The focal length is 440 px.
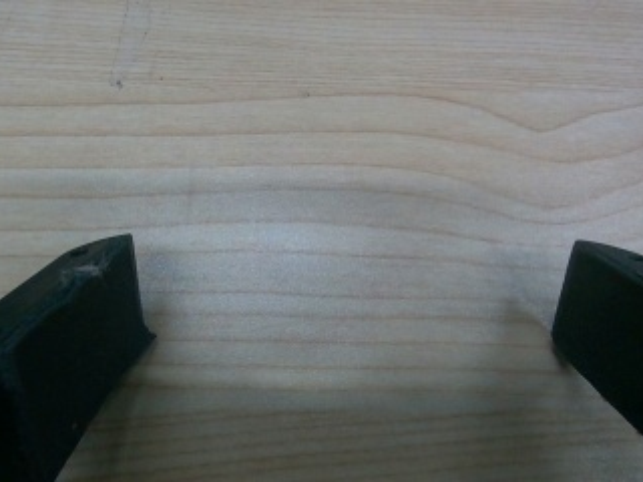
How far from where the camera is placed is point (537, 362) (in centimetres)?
9.4

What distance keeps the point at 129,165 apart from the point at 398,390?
85 mm

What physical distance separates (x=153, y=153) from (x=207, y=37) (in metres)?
0.045

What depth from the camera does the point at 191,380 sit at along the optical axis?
8.9 centimetres

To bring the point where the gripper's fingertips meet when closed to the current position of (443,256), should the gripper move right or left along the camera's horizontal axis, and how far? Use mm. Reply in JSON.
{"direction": "right", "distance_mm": 22}

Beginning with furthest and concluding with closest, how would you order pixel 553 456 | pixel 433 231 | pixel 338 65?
pixel 338 65 → pixel 433 231 → pixel 553 456

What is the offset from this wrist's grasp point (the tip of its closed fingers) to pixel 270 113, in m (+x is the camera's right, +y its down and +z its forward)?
(-0.021, -0.042, 0.007)

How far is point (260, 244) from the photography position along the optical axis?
0.337 ft

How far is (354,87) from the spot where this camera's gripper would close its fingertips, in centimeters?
5.2

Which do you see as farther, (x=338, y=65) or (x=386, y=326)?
(x=338, y=65)

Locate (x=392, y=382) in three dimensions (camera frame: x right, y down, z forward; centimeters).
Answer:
(1.5, 2.9, 9.1)

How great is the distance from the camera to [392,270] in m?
0.102

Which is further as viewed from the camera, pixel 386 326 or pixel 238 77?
pixel 238 77

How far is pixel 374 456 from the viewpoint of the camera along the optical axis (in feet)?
0.278

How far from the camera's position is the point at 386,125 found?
0.119 metres

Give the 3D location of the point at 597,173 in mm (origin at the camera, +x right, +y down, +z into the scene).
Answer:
(72, -18, 116)

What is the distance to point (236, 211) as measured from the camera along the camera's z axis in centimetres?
10.6

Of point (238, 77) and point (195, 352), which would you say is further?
point (238, 77)

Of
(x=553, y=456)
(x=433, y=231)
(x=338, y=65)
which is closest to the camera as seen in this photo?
(x=553, y=456)

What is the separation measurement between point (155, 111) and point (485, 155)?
0.090 meters

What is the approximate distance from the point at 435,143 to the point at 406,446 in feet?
0.246

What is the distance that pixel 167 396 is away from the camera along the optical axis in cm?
8.8

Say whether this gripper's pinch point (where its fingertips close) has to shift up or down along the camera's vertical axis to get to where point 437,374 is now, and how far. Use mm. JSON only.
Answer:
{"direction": "down", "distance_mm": 22}

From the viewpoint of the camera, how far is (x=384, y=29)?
13.6cm

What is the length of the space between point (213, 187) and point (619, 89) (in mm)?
120

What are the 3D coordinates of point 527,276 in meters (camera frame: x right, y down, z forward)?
(0.048, 0.008, 0.102)

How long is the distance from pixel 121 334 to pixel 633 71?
0.156 m
